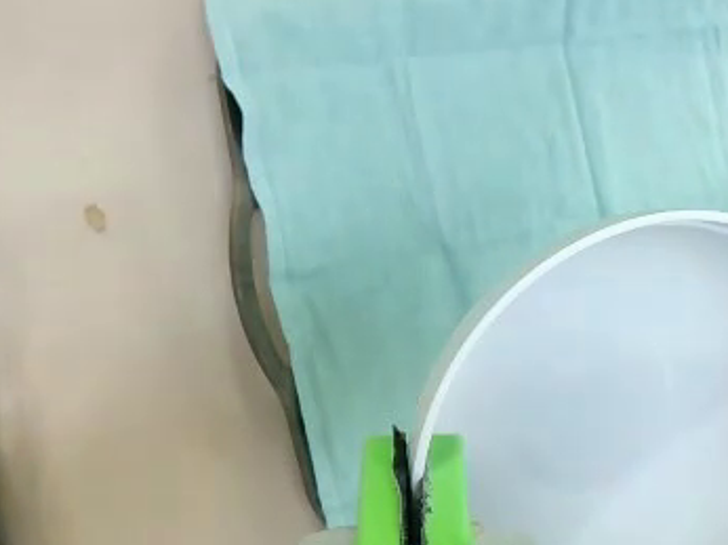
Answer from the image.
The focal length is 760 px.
Prompt: Which is the closer of the two, the bowl at pixel x=653, y=407 or the teal mat at pixel x=503, y=110? Reply in plain English.
Response: Looks like the bowl.

Prompt: What's the additional depth of the spot at x=85, y=421 compared with the spot at x=453, y=407? Use m. Reply in plain English.
Response: The spot at x=85, y=421 is farther by 0.241 metres.

Prompt: I'd like to know the distance between the teal mat at pixel x=503, y=110 and the bowl at pixel x=653, y=407. Use m. Reply in plain English.
Response: About 0.280 metres, straight-line.

Prompt: Now find how far the spot at x=120, y=11 is from the spot at x=453, y=407. Use m. Reply in plain English.
Response: I get 0.333 metres.

Prompt: The spot at x=93, y=152 is how far from the camera? Use m. Reply in plain English.
Response: Looks like 0.399 metres.

